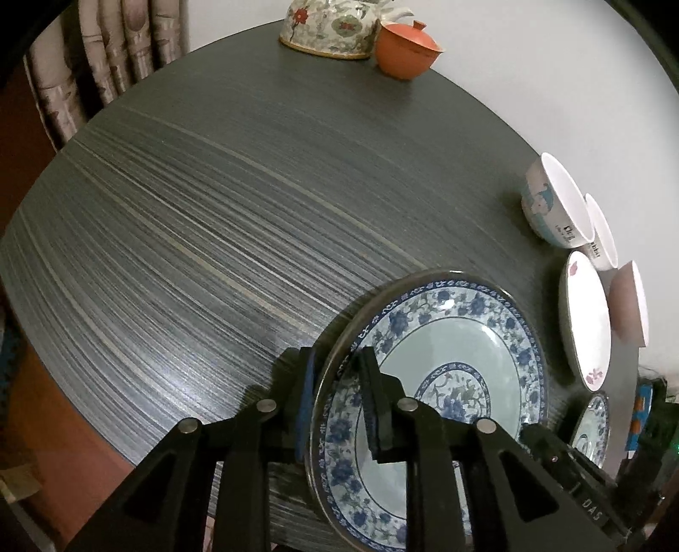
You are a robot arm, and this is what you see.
### From this vantage point, how far off is the dark table at (x=191, y=221) (cm)?
14.7 centimeters

### If I drew a straight line from the dark table at (x=191, y=221) to the blue-and-white floral plate at (x=449, y=352), how long would it be (cm)?
19.4 centimeters

### Looking from the camera, how much further away is the spot at (x=194, y=241) than the spot at (x=284, y=503) (cm)?
3.0 centimeters

### Who's farther from the camera here, the spot at (x=214, y=231) or the spot at (x=486, y=485)?
the spot at (x=214, y=231)

### Range to the blue-and-white floral plate at (x=449, y=352) (cm)?
16.8 centimeters

### How far is the spot at (x=344, y=318) from where the picture was taken (cm)?
15.7 centimeters

